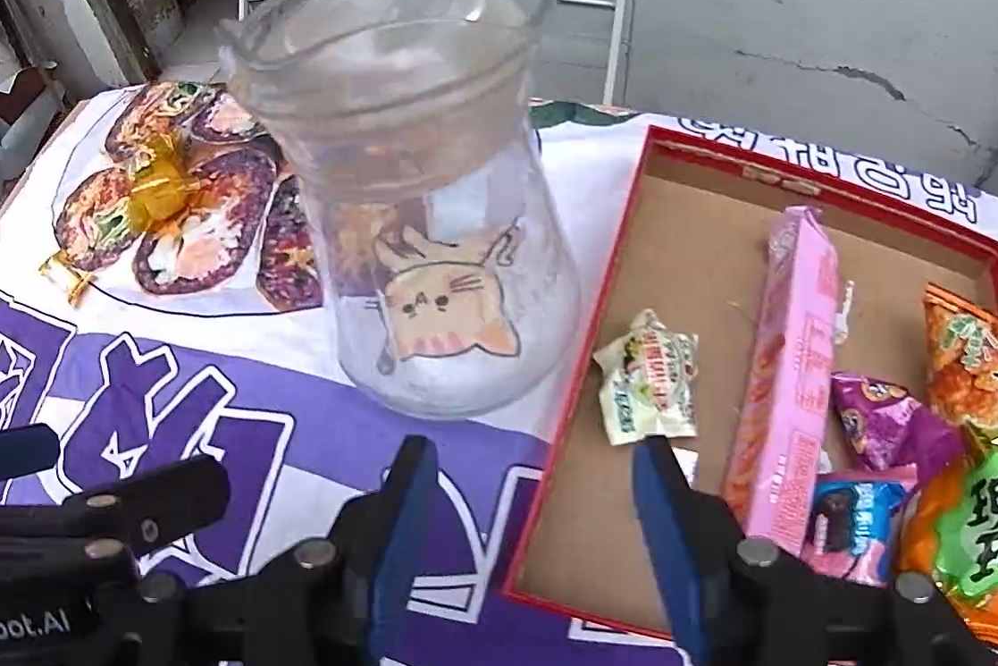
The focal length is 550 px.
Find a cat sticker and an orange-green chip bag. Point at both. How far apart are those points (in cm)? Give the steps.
Cat sticker: pixel (441, 306), depth ~ 20.3 cm
Orange-green chip bag: pixel (981, 454), depth ~ 19.7 cm
Difference in the image plane ~ 26.6 cm
Depth difference = 20.3 - 19.7 = 0.6 cm
Straight-line distance = sqrt(difference in the image plane**2 + depth difference**2) = sqrt(26.6**2 + 0.6**2) = 26.6 cm
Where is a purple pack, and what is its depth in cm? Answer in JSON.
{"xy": [883, 423], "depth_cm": 23.9}
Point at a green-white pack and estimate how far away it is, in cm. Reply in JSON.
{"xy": [646, 387], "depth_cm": 25.5}
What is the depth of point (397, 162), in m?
0.146
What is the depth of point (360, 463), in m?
0.269
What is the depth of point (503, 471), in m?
0.265
